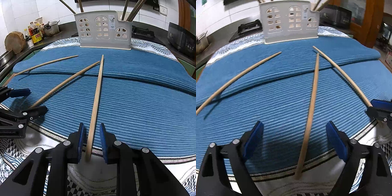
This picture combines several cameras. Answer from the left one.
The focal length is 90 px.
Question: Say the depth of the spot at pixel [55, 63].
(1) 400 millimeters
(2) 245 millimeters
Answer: 2

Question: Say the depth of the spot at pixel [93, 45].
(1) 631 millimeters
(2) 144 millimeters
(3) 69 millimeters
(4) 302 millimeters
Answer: 4

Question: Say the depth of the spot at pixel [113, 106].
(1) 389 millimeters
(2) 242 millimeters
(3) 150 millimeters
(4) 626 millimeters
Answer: 3

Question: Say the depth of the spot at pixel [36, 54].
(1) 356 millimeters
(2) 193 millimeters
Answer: 1

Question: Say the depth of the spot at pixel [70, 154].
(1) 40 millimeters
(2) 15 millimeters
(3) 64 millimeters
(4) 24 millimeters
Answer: 3

